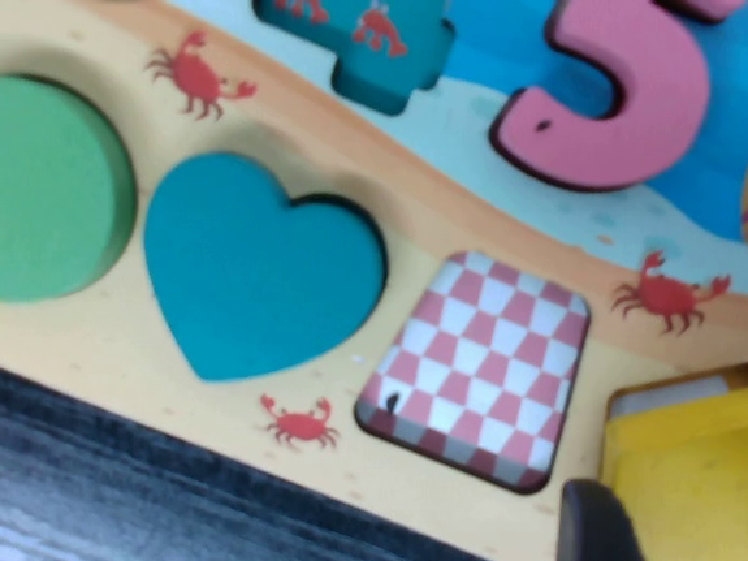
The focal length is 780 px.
The pink-and-white checkered hollow at [480, 369] sits 10 centimetres from the camera.
Seen from the camera, the pentagon hollow at [677, 385] lies at a depth of 10 centimetres.
